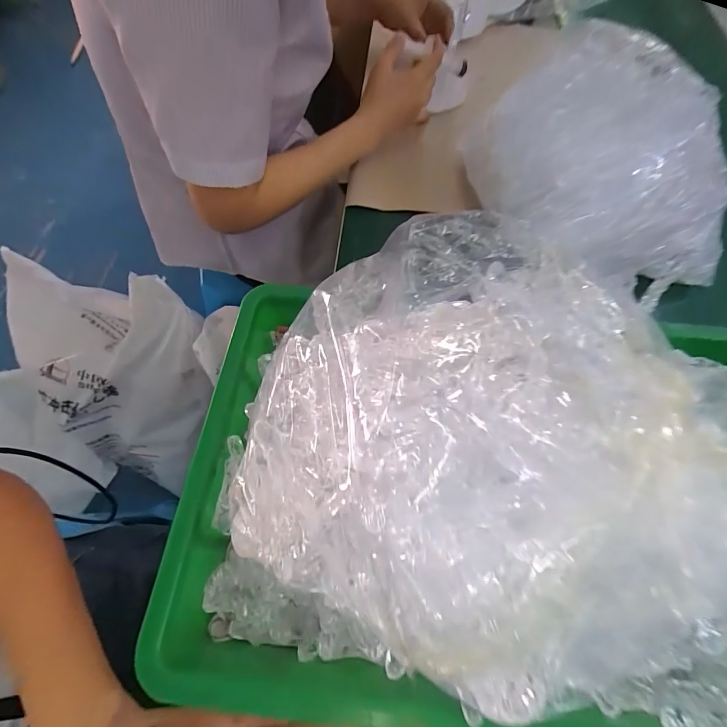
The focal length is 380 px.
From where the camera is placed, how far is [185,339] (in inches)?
25.94

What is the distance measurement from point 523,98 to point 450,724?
0.506 metres

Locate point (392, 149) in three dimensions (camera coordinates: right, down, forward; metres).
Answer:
(0.040, -0.310, 0.548)

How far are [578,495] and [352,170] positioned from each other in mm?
523

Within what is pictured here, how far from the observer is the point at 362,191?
0.599m

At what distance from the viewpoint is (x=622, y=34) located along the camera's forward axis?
382 mm

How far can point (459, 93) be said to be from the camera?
0.577 m

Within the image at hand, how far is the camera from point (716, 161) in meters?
0.368

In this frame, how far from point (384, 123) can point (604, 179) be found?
0.966 ft

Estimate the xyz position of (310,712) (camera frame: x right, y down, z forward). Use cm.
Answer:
(-2.8, 18.3, 20.0)

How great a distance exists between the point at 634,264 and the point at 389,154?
351mm

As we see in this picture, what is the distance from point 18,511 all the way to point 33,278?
21.26 inches

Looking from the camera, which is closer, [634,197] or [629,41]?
[634,197]

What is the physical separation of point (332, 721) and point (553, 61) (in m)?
0.583

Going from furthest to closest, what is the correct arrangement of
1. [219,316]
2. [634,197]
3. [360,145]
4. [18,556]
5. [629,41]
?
[219,316], [360,145], [629,41], [634,197], [18,556]

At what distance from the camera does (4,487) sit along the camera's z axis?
11.51 inches

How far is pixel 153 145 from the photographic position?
1.386 feet

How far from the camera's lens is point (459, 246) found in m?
0.261

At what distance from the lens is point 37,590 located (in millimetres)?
285

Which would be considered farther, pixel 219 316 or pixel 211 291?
pixel 211 291

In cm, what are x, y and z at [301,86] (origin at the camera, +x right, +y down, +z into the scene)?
(-7.1, -31.0, 42.0)

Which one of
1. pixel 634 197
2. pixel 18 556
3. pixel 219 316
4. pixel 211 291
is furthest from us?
pixel 211 291
